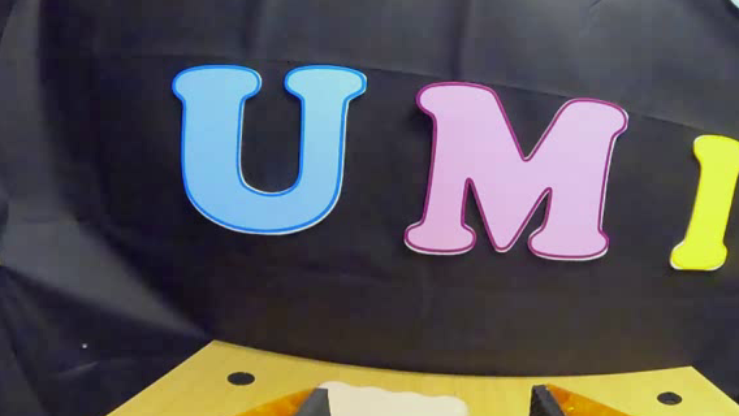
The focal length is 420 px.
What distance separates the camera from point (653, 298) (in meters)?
0.656

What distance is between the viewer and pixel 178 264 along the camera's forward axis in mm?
784

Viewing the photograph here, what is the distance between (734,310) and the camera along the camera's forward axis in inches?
24.72

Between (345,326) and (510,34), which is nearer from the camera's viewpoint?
(510,34)

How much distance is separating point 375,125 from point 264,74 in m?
0.219

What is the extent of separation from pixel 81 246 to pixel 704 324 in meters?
1.356

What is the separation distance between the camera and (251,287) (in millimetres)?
776

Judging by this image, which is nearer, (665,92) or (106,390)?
(665,92)

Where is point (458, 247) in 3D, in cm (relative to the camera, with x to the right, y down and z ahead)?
(14.8, 7.6, 68.2)

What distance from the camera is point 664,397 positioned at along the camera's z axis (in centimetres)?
60.5

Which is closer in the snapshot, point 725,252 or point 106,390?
point 725,252

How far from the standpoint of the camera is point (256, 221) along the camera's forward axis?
0.706 m

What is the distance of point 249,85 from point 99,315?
0.650 m

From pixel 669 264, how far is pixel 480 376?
0.462 m

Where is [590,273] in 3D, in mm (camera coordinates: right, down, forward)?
(392, 138, 664)

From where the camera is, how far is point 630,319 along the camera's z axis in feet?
2.204

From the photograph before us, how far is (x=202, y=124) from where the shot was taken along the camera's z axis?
0.685 meters

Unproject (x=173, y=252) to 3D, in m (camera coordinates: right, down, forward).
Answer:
(-0.397, 0.102, 0.770)

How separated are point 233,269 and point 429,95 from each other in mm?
510

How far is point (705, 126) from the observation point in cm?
58.2

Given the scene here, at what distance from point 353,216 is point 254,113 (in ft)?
0.860
